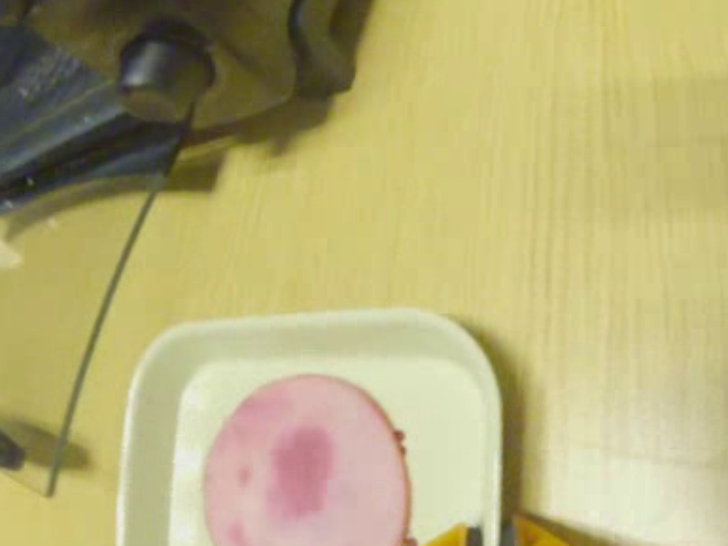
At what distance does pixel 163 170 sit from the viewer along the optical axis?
23.1 centimetres

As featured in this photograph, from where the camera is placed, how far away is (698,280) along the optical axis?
0.128m

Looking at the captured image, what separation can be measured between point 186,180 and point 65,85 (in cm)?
14.8

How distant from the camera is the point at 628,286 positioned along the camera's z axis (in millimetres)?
138

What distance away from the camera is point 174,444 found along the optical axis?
200 millimetres

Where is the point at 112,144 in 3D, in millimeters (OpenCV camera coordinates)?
(-124, -70, 268)

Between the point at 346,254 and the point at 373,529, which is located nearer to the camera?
the point at 373,529

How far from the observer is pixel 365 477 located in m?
0.152

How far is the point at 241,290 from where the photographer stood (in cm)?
21.7

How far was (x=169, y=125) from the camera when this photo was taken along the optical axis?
0.239m

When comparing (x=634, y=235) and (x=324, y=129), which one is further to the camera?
(x=324, y=129)

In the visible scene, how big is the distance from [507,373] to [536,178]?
0.207 ft

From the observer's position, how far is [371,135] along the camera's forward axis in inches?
8.19

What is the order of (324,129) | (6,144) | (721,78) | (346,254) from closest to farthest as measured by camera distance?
(721,78)
(346,254)
(324,129)
(6,144)

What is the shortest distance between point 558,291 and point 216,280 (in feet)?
0.435

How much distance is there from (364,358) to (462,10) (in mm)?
151

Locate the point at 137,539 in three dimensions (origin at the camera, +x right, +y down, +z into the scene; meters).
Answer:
(-0.083, 0.101, 0.180)
